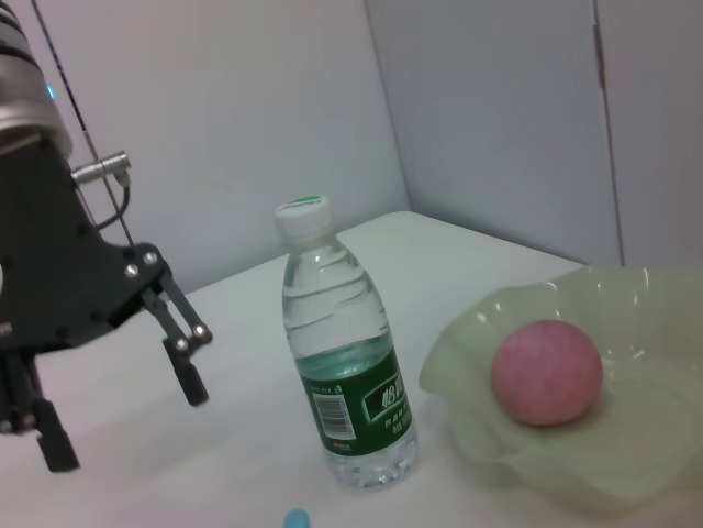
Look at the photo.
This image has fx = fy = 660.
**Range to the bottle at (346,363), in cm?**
37.5 cm.

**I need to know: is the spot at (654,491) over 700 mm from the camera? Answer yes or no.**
No.

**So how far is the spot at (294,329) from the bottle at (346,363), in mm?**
35 mm.

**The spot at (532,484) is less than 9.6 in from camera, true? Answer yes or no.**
No.

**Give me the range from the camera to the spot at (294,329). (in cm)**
37.8 cm.

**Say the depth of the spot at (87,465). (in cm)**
51.5 cm.

